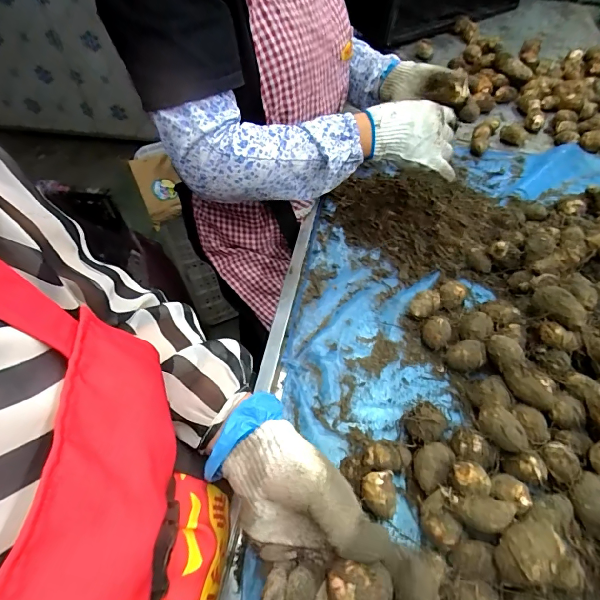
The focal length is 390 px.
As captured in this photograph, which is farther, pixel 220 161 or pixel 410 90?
pixel 410 90

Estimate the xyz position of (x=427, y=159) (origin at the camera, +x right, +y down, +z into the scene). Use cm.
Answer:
(16.8, -18.5, 51.0)

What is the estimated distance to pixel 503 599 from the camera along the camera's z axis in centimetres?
33.7

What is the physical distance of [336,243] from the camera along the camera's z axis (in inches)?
25.50

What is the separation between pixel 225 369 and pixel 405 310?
30.6 cm

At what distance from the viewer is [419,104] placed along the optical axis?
0.500m

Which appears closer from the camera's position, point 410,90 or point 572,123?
point 410,90

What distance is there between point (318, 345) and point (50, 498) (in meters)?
0.382

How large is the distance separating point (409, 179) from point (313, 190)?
0.908 feet

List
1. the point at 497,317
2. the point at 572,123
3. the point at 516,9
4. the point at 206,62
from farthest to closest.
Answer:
the point at 516,9 → the point at 572,123 → the point at 497,317 → the point at 206,62

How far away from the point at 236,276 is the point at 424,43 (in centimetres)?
89.2

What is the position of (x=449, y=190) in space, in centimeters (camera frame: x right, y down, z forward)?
(27.5, -20.1, 71.2)

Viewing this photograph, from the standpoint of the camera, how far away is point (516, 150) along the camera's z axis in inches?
31.60

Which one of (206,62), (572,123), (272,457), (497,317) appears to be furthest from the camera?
(572,123)

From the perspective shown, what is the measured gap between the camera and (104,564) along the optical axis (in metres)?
0.179

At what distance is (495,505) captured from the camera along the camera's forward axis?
0.359 m

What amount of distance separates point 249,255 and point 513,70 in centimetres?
77.8

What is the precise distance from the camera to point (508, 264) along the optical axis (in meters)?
0.573

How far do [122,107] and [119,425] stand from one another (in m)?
2.289

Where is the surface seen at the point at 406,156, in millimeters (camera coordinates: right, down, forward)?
(140, -187, 506)

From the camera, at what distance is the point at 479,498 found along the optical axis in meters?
0.364

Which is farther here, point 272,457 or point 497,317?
point 497,317

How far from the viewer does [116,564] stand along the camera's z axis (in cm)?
18.5
